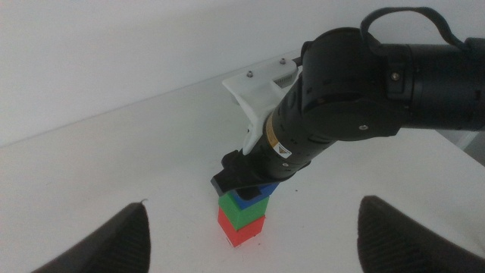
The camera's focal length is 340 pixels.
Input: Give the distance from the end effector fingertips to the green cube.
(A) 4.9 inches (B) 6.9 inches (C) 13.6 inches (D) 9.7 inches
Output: (C) 13.6 inches
